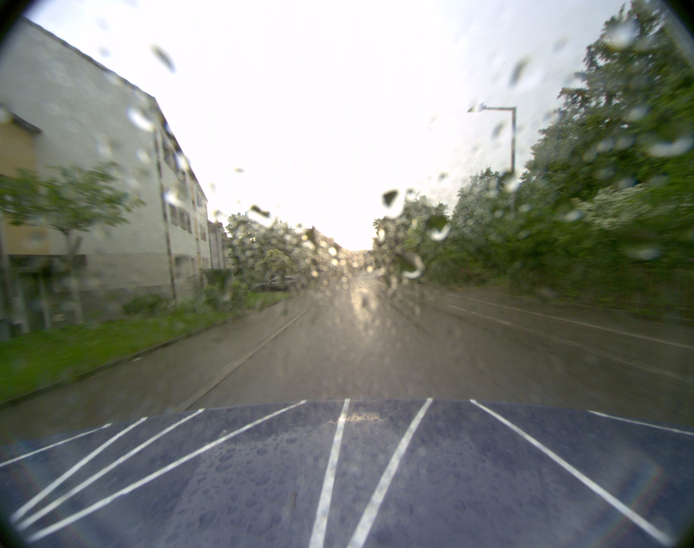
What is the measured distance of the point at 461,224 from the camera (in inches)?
881

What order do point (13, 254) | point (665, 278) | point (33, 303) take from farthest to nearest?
point (33, 303), point (13, 254), point (665, 278)

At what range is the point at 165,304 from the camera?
8380 mm

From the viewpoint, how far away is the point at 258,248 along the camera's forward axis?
40.5 metres

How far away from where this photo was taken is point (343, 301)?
49.5 feet

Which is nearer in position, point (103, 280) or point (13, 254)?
point (13, 254)

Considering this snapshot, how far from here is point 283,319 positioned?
9473mm

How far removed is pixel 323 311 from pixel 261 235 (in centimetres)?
3316

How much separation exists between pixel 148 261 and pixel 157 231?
4.05 ft

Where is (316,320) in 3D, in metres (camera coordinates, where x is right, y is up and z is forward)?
(-1.21, -1.65, 9.14)

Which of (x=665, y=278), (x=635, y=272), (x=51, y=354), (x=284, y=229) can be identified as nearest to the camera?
(x=51, y=354)

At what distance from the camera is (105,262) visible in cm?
910

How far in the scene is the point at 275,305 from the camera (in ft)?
43.6

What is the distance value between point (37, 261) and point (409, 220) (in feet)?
108

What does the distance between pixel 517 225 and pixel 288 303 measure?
39.9ft

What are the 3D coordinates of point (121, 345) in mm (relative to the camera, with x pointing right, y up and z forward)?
(-4772, -1437, 5139)

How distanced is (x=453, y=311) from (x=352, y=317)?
393cm

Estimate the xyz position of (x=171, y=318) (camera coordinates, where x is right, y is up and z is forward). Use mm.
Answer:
(-5886, -1394, 8116)

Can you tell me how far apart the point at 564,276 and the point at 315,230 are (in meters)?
65.1

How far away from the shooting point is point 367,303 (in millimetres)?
13263

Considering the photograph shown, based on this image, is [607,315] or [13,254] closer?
[607,315]

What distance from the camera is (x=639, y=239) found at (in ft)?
19.1

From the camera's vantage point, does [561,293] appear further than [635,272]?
Yes
